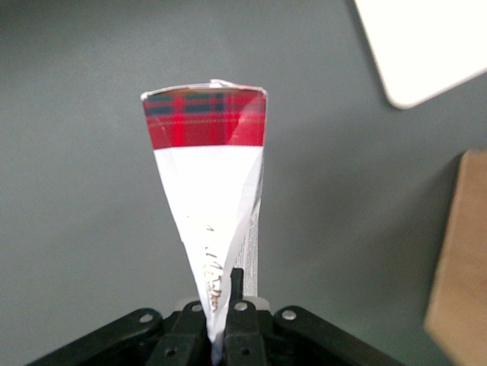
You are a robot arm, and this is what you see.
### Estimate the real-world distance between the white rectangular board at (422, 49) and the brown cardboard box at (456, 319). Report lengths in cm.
About 44.5 centimetres.

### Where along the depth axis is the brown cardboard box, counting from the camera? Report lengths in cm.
About 49.4 centimetres.

